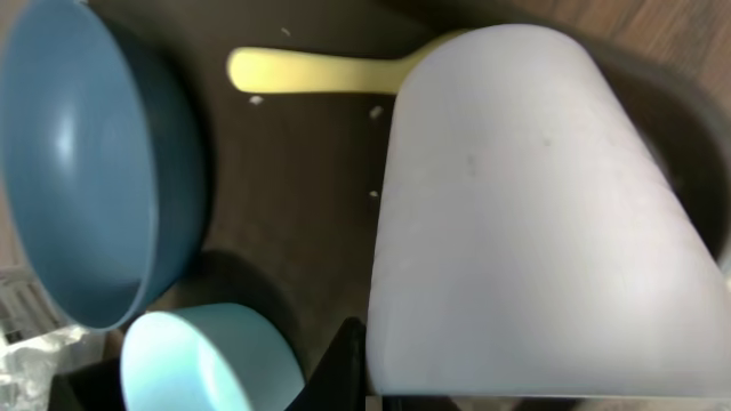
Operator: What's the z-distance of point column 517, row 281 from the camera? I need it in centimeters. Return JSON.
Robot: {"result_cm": 6.2}
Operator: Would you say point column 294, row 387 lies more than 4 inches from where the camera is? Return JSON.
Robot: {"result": true}
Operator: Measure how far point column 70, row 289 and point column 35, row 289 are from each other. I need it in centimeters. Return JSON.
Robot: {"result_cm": 10.2}
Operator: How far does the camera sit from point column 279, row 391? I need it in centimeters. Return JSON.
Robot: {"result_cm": 18.6}
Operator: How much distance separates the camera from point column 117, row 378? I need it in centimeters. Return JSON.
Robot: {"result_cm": 30.5}
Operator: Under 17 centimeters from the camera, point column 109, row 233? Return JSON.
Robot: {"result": false}
